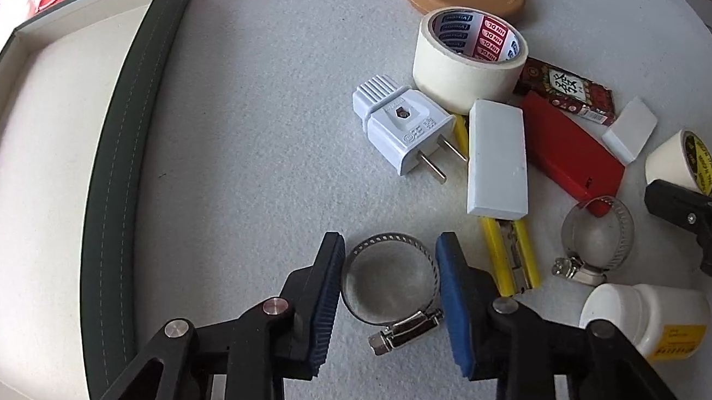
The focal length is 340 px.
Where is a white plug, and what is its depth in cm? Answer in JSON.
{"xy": [398, 125], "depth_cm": 13.4}
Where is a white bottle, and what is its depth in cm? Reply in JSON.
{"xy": [648, 316], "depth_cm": 8.9}
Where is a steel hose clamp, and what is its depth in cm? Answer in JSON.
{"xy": [404, 328], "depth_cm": 10.8}
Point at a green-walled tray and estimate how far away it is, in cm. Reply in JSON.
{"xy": [136, 114], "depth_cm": 13.3}
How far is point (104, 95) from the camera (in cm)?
14.5
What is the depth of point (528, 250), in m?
0.123
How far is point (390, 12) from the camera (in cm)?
19.1
